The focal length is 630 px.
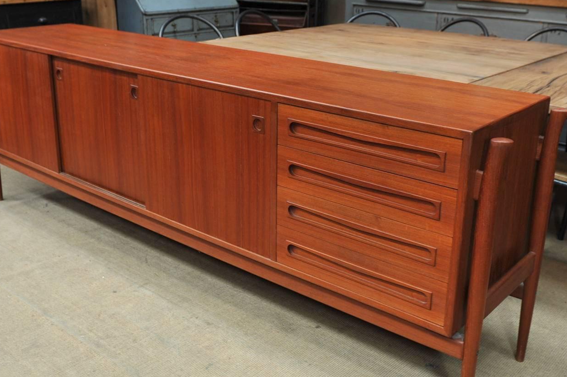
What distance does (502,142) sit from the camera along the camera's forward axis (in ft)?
4.81

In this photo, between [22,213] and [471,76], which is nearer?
[471,76]

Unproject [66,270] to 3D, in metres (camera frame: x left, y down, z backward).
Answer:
(0.86, 0.33, -2.59)

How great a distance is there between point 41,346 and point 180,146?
0.79m

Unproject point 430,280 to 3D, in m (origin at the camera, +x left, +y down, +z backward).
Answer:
(-0.38, 0.24, -1.64)

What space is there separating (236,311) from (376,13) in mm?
2460

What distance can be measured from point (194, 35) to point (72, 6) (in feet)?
2.85

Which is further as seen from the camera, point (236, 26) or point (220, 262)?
point (236, 26)

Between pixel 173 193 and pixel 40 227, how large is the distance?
1005 mm

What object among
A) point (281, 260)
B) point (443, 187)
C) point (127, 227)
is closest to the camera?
point (443, 187)

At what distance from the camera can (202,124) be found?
2.08 m

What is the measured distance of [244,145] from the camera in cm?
198

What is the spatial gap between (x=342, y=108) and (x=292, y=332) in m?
0.87

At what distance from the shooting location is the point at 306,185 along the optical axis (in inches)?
72.8

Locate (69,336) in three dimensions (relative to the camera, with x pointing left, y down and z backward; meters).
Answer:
(0.71, 0.49, -2.16)

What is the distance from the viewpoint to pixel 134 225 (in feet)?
9.78

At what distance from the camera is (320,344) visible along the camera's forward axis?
2.11 metres

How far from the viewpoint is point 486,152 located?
154 cm

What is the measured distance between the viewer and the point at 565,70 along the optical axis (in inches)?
98.6

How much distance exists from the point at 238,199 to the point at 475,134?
2.82ft

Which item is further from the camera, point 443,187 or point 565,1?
point 565,1

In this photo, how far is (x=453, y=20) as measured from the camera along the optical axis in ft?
13.3

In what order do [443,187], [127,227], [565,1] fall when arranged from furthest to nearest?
[565,1] → [127,227] → [443,187]
